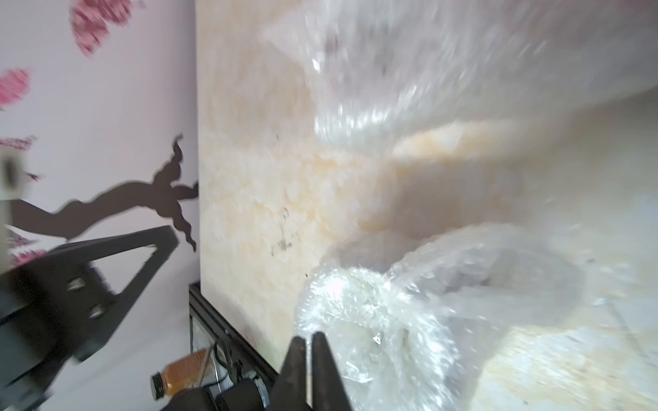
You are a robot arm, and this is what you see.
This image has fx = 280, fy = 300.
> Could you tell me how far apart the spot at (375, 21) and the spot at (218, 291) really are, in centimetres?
50.8
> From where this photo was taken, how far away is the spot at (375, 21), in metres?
0.148
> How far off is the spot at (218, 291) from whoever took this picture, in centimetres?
52.2
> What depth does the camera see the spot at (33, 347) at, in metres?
0.137
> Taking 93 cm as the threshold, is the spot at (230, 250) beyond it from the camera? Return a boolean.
false
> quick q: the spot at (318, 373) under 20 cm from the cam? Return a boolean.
true
